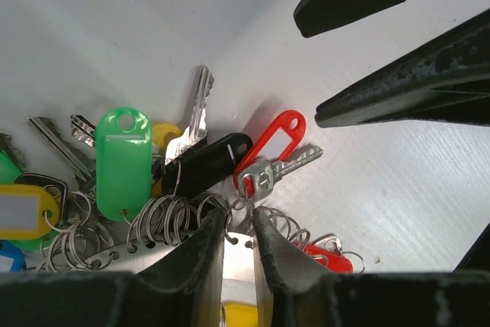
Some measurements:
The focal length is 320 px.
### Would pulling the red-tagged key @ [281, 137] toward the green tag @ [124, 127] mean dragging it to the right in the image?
no

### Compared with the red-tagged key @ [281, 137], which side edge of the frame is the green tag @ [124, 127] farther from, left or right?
right

